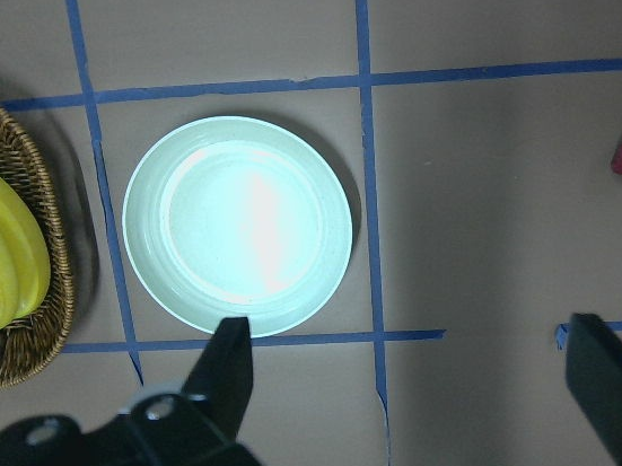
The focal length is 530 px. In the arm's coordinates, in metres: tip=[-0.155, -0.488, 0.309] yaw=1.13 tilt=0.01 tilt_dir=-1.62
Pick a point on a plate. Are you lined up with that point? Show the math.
Plate: at (237, 214)
Where the gripper would land: (394, 172)
Offset right in the image ~ -0.138 m
Offset up in the image ~ -0.036 m
Image right, in the arm's axes = (cos(yaw), sin(yaw)) = (cos(1.13), sin(1.13)) = (0.427, 0.904)
Image up, in the arm's axes = (-sin(yaw), cos(yaw)) = (-0.904, 0.427)
Move = offset right * image right + offset up * image up = -0.138 * (0.427, 0.904) + (-0.036) * (-0.904, 0.427) = (-0.026, -0.140) m
Goal = tip + move = (-0.155, -0.488) + (-0.026, -0.140) = (-0.181, -0.628) m
Distance to move = sqrt((-0.026)**2 + (-0.140)**2) = 0.142 m
Lined up (within 0.02 m)? 0.142 >= 0.02, so no
